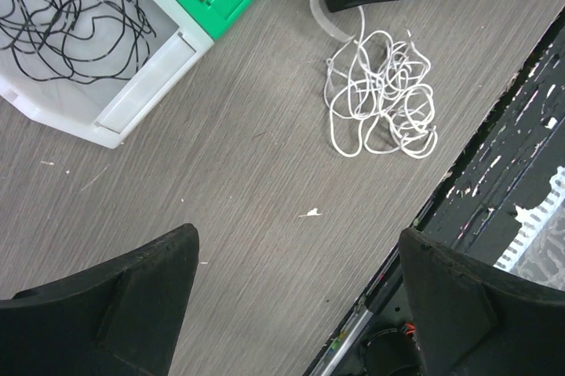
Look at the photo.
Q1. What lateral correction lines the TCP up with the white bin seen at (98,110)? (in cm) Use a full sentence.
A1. To line the gripper up with the white bin seen at (98,110), it needs to move 16.3 centimeters to the left.

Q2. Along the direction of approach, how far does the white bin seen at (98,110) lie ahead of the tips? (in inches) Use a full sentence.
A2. Projected onto the approach axis, the distance from the fingertips to the white bin seen at (98,110) comes to 5.6 inches.

